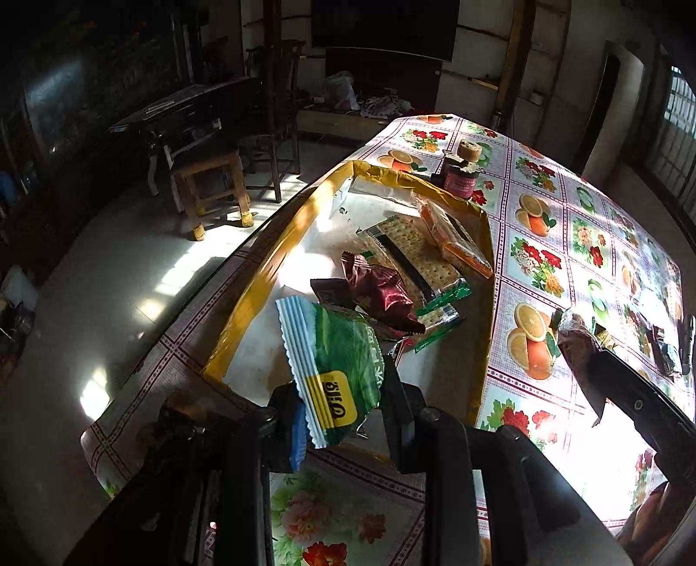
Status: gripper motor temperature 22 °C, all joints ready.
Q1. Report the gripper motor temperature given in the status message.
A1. The gripper motor temperature is 22 °C.

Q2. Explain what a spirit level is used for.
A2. A spirit level is used to check whether a surface is perfectly horizontal or vertical.

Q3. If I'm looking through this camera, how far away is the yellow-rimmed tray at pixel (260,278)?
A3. 0.204 meters

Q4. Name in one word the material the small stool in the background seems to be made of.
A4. Wood

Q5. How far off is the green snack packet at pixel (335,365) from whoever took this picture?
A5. 0.088 meters

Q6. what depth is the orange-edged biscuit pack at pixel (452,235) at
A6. 0.221 meters

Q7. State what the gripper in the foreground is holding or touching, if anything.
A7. The gripper is holding a green snack packet with a yellow label.

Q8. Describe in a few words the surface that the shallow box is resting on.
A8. A table with a fruit-and-flower tablecloth

